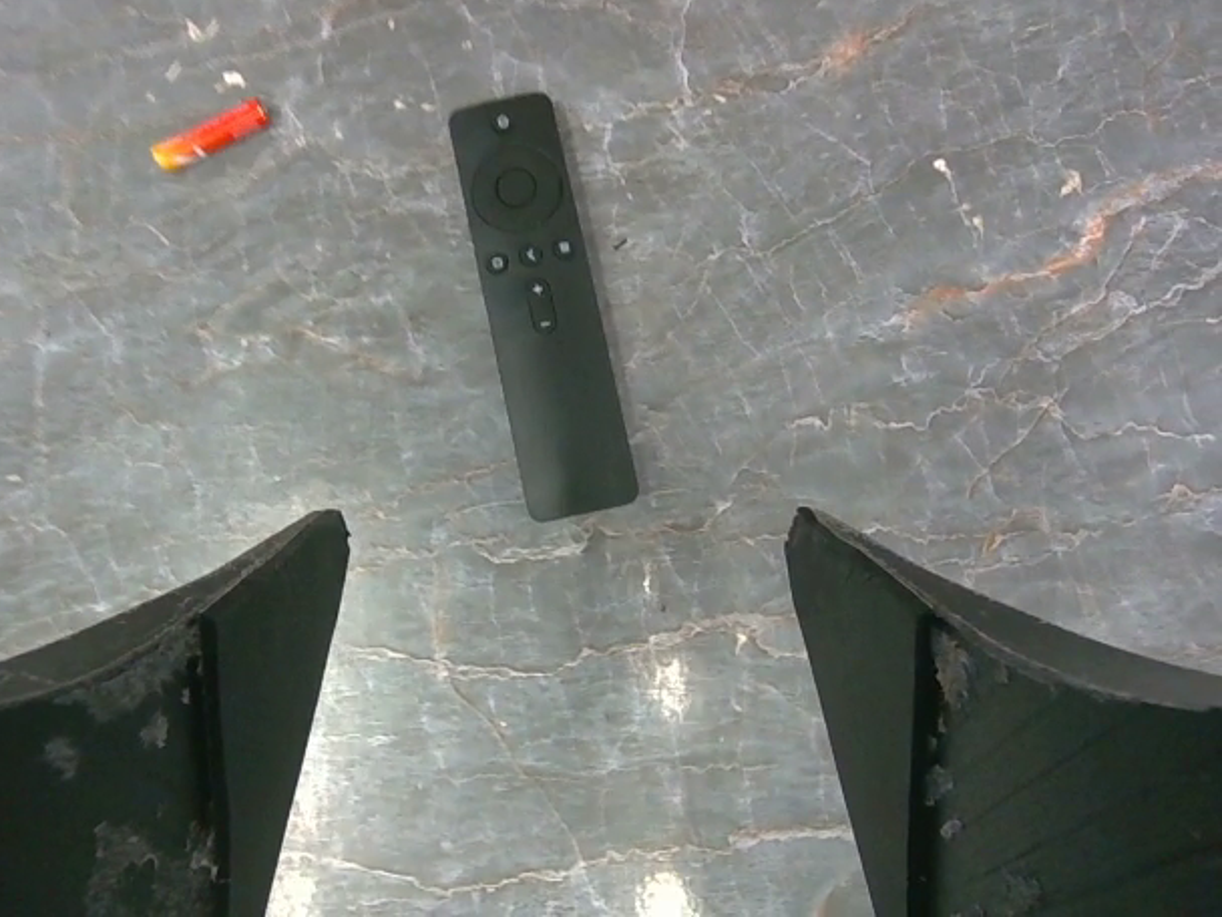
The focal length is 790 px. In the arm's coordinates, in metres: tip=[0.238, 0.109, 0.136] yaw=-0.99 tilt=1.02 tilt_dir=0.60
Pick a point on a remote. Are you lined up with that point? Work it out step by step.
Remote: pixel (519, 192)
Spot straight below the gripper: (578, 539)
Error right in the image ~ -0.019 m
Error up in the image ~ 0.122 m
Image right, in the arm's axes = (cos(yaw), sin(yaw)) = (cos(-0.99), sin(-0.99)) = (0.549, -0.836)
Image up, in the arm's axes = (-sin(yaw), cos(yaw)) = (0.836, 0.549)
Move = error right * image right + error up * image up = -0.019 * (0.549, -0.836) + 0.122 * (0.836, 0.549) = (0.092, 0.083) m
Goal = tip + move = (0.238, 0.109) + (0.092, 0.083) = (0.330, 0.192) m
Distance to move = sqrt(0.092**2 + 0.083**2) = 0.124 m
Lined up (within 0.02 m)? 0.124 >= 0.02, so no
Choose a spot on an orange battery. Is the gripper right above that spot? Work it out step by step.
Orange battery: pixel (201, 141)
Spot straight below the gripper: (578, 539)
Error right in the image ~ -0.135 m
Error up in the image ~ 0.144 m
Image right, in the arm's axes = (cos(yaw), sin(yaw)) = (cos(-0.99), sin(-0.99)) = (0.549, -0.836)
Image up, in the arm's axes = (-sin(yaw), cos(yaw)) = (0.836, 0.549)
Move = error right * image right + error up * image up = -0.135 * (0.549, -0.836) + 0.144 * (0.836, 0.549) = (0.046, 0.192) m
Goal = tip + move = (0.238, 0.109) + (0.046, 0.192) = (0.284, 0.301) m
Distance to move = sqrt(0.046**2 + 0.192**2) = 0.197 m
Lined up (within 0.02 m)? 0.197 >= 0.02, so no
